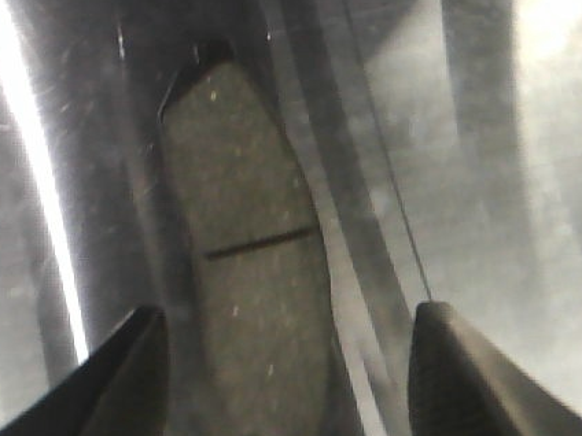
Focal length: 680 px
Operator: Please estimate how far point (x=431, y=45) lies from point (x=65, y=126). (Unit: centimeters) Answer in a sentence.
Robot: In the real scene, point (x=431, y=45) and point (x=65, y=126) are separated by 11 centimeters, point to point.
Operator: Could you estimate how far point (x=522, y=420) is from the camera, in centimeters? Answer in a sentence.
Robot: The camera is separated from point (x=522, y=420) by 8 centimeters.
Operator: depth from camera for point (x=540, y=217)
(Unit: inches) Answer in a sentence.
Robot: Point (x=540, y=217) has a depth from the camera of 8 inches.
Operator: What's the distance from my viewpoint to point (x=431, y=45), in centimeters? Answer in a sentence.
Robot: Along the camera's viewing axis, point (x=431, y=45) is 21 centimeters out.
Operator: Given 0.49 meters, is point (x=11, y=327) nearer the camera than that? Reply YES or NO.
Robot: YES.
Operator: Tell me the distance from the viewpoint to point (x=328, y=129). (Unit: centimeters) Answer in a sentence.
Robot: Along the camera's viewing axis, point (x=328, y=129) is 21 centimeters out.
